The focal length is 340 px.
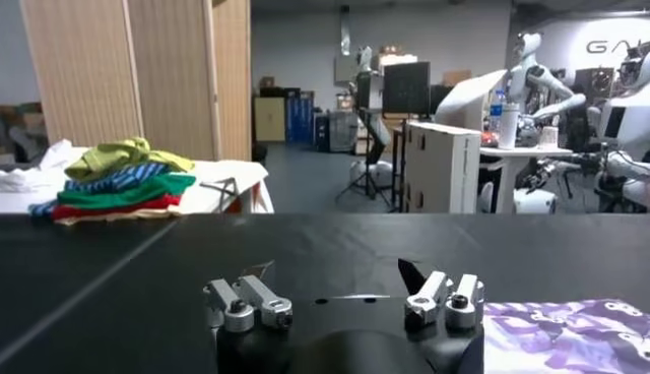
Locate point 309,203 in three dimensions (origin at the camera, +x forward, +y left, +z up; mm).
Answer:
(3345, 162, -157)

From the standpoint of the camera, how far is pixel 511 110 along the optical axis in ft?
4.49

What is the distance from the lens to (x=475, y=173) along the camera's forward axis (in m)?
1.32

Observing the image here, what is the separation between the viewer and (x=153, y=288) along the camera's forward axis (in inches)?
16.05

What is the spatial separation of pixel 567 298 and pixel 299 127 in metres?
7.32

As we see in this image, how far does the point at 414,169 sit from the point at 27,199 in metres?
1.58

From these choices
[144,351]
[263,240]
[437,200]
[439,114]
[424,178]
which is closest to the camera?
[144,351]

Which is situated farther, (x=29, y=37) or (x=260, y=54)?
(x=260, y=54)

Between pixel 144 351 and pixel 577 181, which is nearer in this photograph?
pixel 144 351

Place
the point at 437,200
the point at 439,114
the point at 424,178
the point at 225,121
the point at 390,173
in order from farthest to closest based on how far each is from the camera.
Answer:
1. the point at 390,173
2. the point at 439,114
3. the point at 225,121
4. the point at 424,178
5. the point at 437,200

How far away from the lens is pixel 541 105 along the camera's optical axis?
8.780 ft

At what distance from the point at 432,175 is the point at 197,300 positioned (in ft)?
4.40

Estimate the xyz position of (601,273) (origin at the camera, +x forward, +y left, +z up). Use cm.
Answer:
(43.0, -35.9, -11.1)

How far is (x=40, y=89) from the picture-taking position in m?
1.79

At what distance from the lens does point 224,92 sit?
2.16m

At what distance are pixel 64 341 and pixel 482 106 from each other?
8.318ft

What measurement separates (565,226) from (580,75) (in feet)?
24.22

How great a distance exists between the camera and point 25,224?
2.050 feet

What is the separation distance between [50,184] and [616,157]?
2.11 m

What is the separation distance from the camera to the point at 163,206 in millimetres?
654

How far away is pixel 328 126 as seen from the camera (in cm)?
665.6

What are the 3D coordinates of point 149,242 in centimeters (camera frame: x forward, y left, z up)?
(53.6, 28.4, -8.8)

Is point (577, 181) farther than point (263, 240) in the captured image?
Yes
